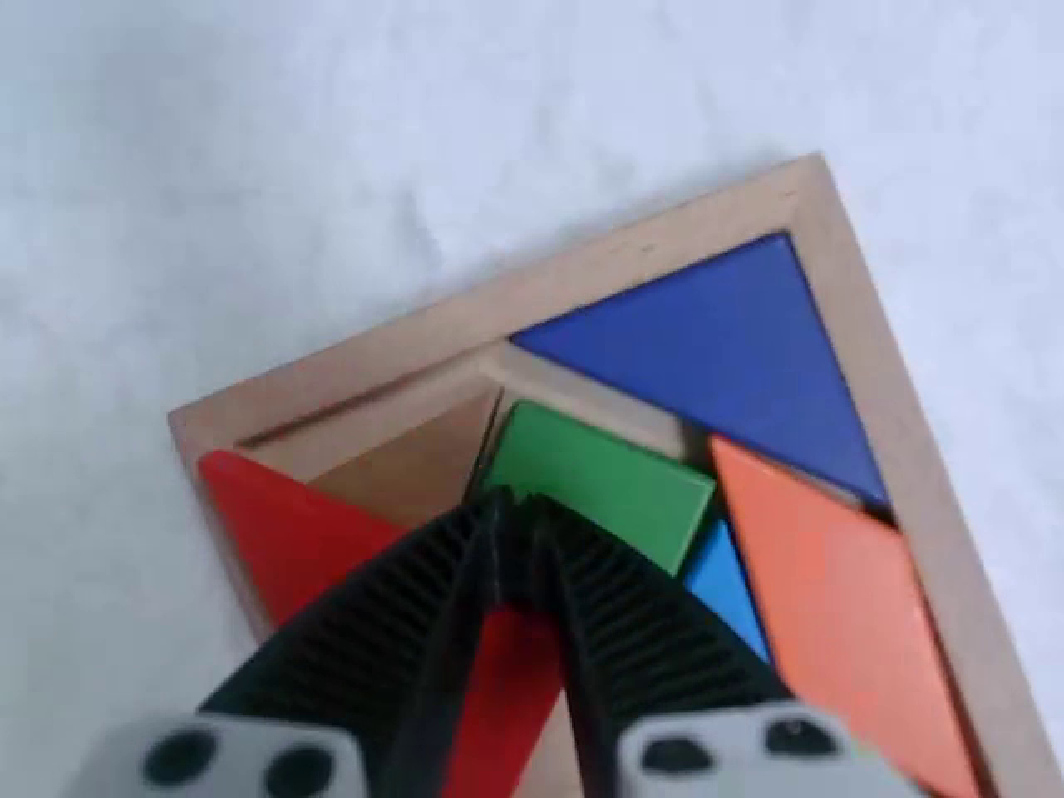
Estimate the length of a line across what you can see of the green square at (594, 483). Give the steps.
True span ≈ 3.9 cm
Edges: (497, 442), (699, 528)
Span in the image = √((699 − 497)² + (528 − 442)²) = 220 px
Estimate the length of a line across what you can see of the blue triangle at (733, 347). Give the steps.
True span ≈ 3.5 cm
Edges: (699, 425), (784, 235)
Span in the image = √((784 − 699)² + (425 − 235)²) = 208 px
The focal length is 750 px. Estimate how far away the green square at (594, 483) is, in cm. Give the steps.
Distance = focal length × true span ÷ span in the image = 750 × 3.9 ÷ 220 = 13.3 cm
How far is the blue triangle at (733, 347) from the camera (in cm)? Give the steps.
Distance = focal length × true span ÷ span in the image = 750 × 3.5 ÷ 208 = 12.6 cm
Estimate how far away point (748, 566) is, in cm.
13.1
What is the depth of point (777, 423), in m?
0.128
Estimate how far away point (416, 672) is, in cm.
8.8
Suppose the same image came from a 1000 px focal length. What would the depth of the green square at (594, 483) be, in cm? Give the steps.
Distance = focal length × true span ÷ span in the image = 1000 × 3.9 ÷ 220 = 17.7 cm
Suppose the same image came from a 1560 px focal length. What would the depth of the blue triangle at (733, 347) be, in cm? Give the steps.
Distance = focal length × true span ÷ span in the image = 1560 × 3.5 ÷ 208 = 26.2 cm
